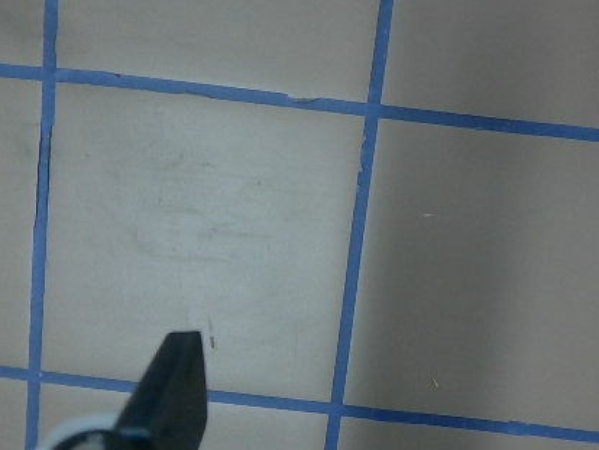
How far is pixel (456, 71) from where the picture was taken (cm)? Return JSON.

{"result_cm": 48}

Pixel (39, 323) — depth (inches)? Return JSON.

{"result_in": 21}

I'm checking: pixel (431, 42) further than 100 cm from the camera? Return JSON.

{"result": false}

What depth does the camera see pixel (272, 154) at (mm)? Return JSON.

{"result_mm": 495}

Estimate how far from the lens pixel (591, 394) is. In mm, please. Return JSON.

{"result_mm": 508}

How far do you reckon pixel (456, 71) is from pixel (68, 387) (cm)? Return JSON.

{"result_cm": 38}

